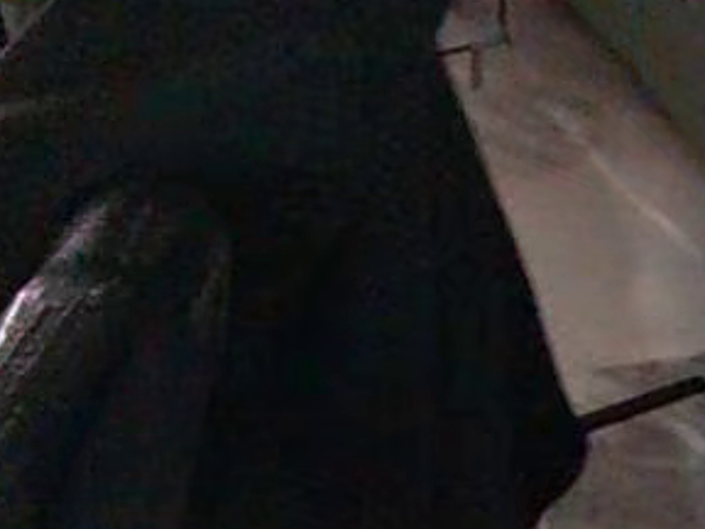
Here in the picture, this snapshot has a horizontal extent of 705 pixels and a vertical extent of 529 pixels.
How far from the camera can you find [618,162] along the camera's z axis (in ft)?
3.633

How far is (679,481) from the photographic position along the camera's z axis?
842mm

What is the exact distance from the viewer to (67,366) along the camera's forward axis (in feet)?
0.227

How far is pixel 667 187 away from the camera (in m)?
1.069

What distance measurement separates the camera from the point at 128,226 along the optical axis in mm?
88

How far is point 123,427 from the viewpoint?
0.238 feet

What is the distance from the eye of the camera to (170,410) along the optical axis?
8.4 cm

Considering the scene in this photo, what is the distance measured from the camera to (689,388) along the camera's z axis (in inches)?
34.51
